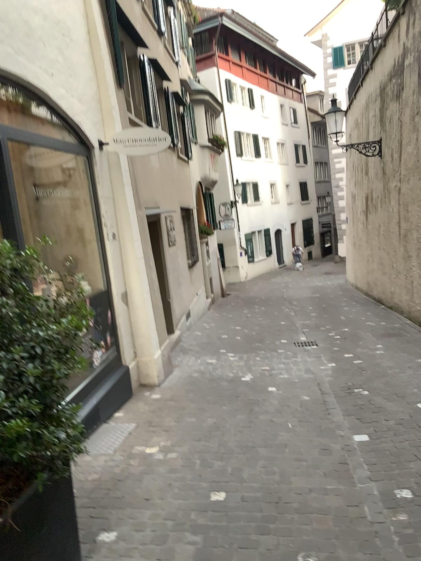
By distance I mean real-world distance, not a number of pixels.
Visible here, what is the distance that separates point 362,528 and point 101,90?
4.59m

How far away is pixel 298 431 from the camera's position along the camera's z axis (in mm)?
3736

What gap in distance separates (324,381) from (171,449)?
82.5 inches

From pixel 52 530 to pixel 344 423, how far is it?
8.42 ft

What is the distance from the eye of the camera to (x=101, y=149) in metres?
4.86

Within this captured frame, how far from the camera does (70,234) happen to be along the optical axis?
4.92 m

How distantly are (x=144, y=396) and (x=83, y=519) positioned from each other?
2298 millimetres

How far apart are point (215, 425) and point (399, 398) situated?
5.58 feet

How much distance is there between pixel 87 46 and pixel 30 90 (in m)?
1.47

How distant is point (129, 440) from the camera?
148 inches

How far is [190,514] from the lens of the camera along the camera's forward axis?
8.69 feet

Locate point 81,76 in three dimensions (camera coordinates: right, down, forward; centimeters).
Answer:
(-125, -195, 451)

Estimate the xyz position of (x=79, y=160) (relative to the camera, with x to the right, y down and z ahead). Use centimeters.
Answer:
(-132, -118, 466)

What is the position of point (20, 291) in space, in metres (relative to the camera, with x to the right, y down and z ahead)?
(-0.79, 0.05, 1.93)

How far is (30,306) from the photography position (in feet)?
6.30

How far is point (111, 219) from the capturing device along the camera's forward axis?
4.97 meters

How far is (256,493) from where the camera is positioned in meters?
2.83

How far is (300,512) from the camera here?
2.61 m
